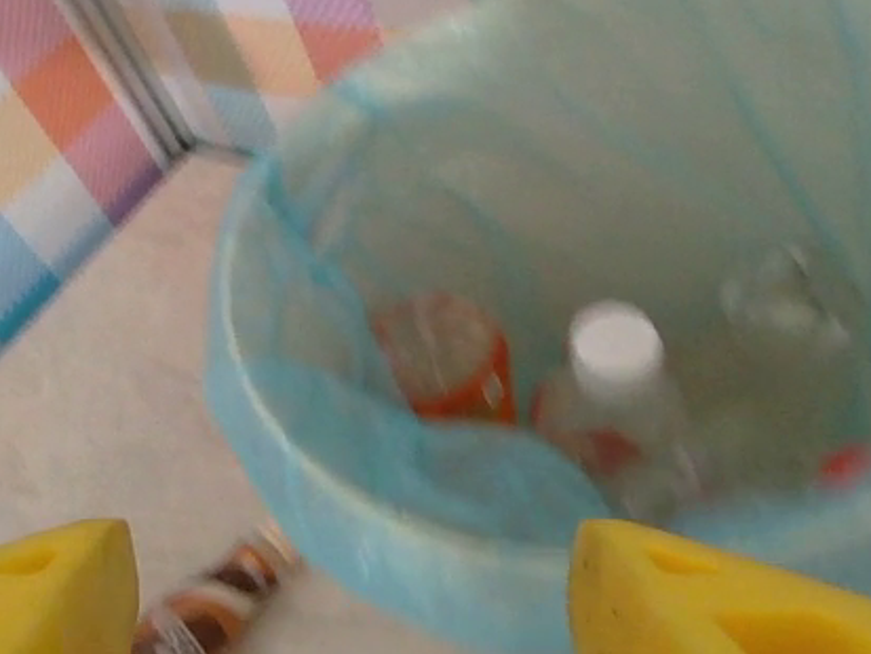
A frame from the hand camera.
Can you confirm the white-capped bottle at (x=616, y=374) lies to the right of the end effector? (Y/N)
Y
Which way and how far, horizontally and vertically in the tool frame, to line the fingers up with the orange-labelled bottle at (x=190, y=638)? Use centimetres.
left 8.9 cm, then down 33.9 cm
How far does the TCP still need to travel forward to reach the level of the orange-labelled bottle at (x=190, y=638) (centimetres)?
26.1 cm
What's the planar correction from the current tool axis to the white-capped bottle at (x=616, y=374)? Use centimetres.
right 9.8 cm, then down 10.0 cm
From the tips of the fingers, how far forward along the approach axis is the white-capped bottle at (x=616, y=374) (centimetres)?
18.3 cm
